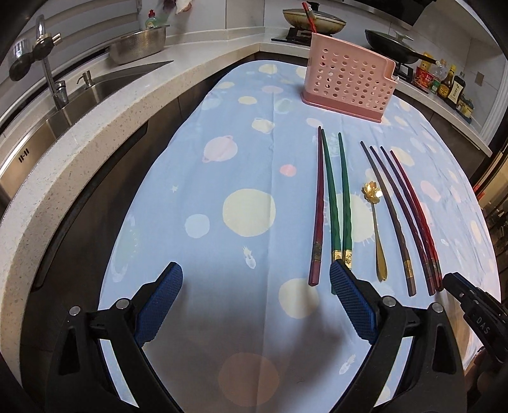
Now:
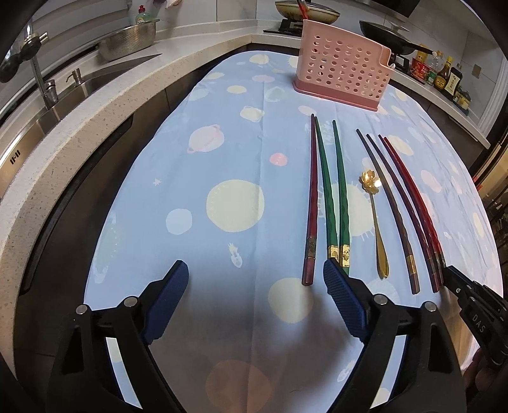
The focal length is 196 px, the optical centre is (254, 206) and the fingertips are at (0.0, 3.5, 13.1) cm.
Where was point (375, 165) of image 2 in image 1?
[377, 175]
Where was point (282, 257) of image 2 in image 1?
[291, 259]
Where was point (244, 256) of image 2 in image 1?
[257, 258]
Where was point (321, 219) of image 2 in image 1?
[327, 226]
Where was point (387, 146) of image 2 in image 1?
[388, 158]
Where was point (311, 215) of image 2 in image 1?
[318, 222]
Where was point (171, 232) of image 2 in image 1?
[190, 236]
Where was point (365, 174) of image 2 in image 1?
[367, 185]
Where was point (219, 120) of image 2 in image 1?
[232, 130]
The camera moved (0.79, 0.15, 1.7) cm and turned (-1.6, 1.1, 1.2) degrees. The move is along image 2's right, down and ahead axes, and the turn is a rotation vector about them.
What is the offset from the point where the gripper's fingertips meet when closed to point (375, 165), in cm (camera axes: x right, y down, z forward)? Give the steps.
Same point in image 1: (377, 175)
Lens distortion: too large to triangulate
Depth ≈ 21.2 cm
Right of the camera ≈ 15.5 cm
Down from the camera ≈ -5.2 cm
From the fingertips = (right, down, depth) - fingertips = (15.5, -5.2, 21.2) - (0.0, 3.5, 13.1) = (15.5, -8.7, 8.1) cm
Between the fingers? no
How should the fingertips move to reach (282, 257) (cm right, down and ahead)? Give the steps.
Same point in image 1: (291, 259)
Lens distortion: small
With the camera's turn undone = (291, 259) rotated by (1.6, -1.1, -1.2) degrees = (288, 252)
Shift in x = 288 - 282 = 6 px, too small to triangulate
Depth ≈ 14.6 cm
Right of the camera = (x - centre x) × depth / focal length = (282 - 254) × 14.6 / 196 = 2.1 cm
Down from the camera = (y - centre y) × depth / focal length = (257 - 206) × 14.6 / 196 = 3.8 cm
From the fingertips = (right, down, depth) - fingertips = (2.1, 3.8, 14.6) - (0.0, 3.5, 13.1) = (2.1, 0.3, 1.5) cm
Between the fingers? maybe
